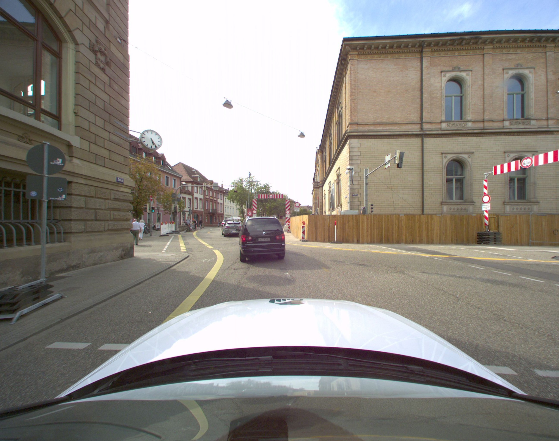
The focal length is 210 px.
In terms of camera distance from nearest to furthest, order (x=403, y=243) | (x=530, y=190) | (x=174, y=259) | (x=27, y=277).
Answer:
1. (x=27, y=277)
2. (x=174, y=259)
3. (x=403, y=243)
4. (x=530, y=190)

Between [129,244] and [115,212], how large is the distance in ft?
4.70

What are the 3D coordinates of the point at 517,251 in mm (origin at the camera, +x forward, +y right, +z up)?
(10473, 11725, -1600)

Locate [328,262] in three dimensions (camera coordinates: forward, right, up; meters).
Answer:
(7.66, 1.66, -1.57)

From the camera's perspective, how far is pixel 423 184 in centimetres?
1929

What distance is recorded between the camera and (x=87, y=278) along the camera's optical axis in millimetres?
5601

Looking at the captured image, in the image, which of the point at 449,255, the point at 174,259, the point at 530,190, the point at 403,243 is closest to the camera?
the point at 174,259

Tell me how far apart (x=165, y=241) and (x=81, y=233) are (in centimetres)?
942

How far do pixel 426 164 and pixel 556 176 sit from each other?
11209 mm

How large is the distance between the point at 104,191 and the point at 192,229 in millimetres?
22022

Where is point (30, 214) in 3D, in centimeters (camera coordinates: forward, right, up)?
(627, -758, 13)

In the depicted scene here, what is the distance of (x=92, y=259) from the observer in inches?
274

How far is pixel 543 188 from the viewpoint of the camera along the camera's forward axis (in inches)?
737

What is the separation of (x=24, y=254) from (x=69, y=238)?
1352 millimetres

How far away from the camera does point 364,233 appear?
46.7 feet

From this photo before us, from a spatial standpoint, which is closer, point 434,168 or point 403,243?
point 403,243

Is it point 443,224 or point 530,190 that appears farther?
point 530,190

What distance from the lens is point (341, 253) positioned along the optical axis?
9844 millimetres

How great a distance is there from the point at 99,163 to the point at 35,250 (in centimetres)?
346

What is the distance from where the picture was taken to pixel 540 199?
1874 cm

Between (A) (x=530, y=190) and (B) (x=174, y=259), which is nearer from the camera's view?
(B) (x=174, y=259)

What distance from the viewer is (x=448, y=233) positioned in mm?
14210

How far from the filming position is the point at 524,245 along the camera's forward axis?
13355mm
